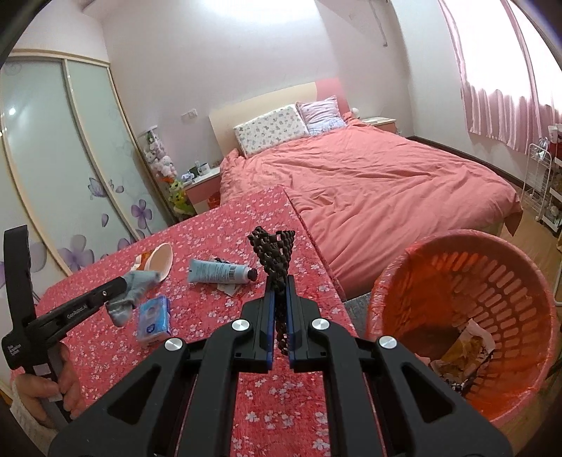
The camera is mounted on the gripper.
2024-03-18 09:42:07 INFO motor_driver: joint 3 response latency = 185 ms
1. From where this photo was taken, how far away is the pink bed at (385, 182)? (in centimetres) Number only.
88.1
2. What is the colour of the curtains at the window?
The curtains are pink.
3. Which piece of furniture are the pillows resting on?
The pillows are resting on the bed.
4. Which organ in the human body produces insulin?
The pancreas
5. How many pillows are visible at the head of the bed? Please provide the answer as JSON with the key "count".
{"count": 2}
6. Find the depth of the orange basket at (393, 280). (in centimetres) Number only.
22.5
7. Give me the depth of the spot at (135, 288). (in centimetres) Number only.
20.5
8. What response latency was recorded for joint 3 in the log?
The recorded response latency for joint 3 was 185 ms.
